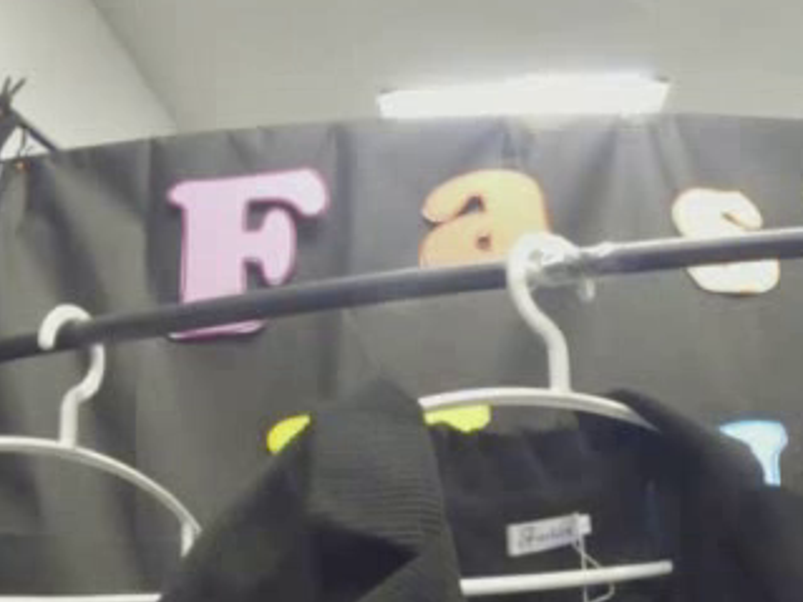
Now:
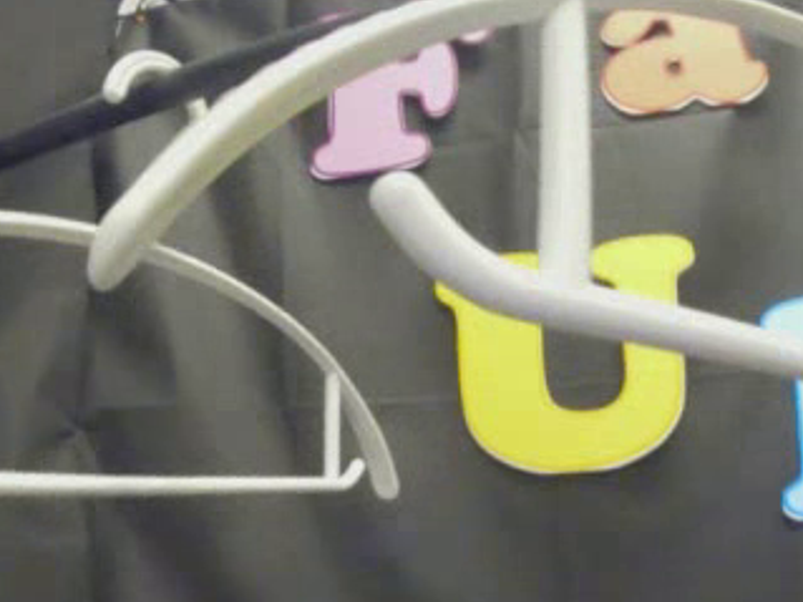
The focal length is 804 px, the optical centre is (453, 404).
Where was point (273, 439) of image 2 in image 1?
[127, 566]
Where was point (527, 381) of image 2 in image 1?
hidden
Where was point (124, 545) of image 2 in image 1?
out of view
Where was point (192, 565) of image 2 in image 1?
out of view
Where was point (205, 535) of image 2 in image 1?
out of view
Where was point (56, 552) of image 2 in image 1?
out of view
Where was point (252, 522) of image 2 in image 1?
out of view
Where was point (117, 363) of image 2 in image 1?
out of view
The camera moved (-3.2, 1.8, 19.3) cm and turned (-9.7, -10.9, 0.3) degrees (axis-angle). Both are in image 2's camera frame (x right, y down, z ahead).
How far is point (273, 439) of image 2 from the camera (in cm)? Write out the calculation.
Match in image 1: (127, 566)
Lens distortion: too large to triangulate
Depth by eye ≈ 101.9 cm
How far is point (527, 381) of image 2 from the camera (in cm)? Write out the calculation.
Match in image 1: hidden, so can't triangulate
Depth by eye ≈ 95.5 cm
